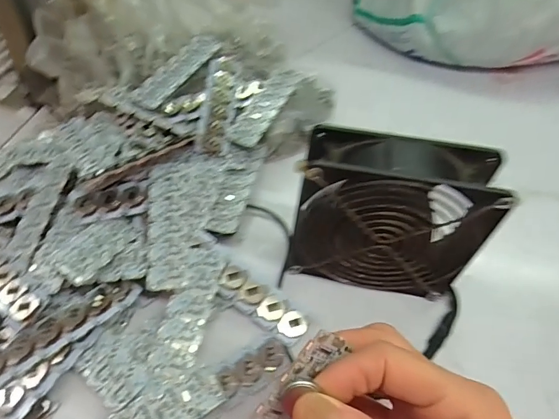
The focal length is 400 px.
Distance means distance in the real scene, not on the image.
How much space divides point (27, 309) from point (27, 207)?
0.310 ft

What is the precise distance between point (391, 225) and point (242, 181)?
137 mm

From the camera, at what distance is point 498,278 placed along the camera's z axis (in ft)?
1.083

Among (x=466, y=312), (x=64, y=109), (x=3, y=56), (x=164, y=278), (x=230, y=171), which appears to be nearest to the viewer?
(x=164, y=278)

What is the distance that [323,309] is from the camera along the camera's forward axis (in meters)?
0.295

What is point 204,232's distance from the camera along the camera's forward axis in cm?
31.1

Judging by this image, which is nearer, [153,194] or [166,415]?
[166,415]

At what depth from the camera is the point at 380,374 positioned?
0.574ft

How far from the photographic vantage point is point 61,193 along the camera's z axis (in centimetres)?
30.4

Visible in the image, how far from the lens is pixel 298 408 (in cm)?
16.8

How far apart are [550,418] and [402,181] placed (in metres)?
0.181

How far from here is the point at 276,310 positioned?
0.937ft

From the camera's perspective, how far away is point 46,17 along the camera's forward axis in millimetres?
363

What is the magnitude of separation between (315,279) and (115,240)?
0.510ft

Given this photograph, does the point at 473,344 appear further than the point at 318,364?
Yes

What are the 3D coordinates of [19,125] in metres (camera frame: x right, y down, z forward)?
(-0.295, -0.095, 0.430)

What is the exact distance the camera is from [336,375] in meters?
0.178

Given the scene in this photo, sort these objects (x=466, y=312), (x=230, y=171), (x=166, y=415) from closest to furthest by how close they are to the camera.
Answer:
(x=166, y=415), (x=466, y=312), (x=230, y=171)

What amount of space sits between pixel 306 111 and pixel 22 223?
271mm

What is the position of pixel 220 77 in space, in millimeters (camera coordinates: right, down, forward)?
(-57, -127, 382)

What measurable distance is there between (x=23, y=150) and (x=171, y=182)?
15.7 centimetres

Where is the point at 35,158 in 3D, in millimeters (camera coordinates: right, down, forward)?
(-221, -46, 344)
